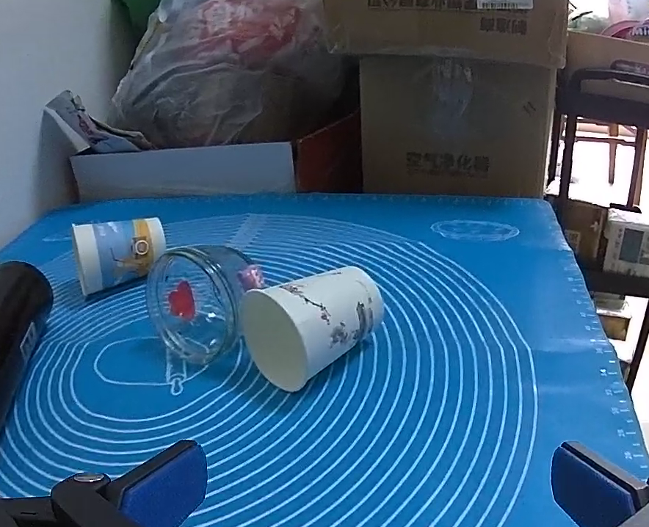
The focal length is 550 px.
[INFO] camera-nearest of point (473, 190) and point (471, 296): Point (471, 296).
[INFO] point (288, 128) z distance from camera: 73.3 cm.
[INFO] sensor-to-point (214, 479) distance: 29.1 cm.
[INFO] distance camera to point (178, 473): 11.5 cm.
[INFO] distance between point (214, 110) and point (214, 479): 54.4 cm.
[INFO] depth reading for point (214, 110): 71.6 cm.
[INFO] camera range to point (198, 398): 35.7 cm.
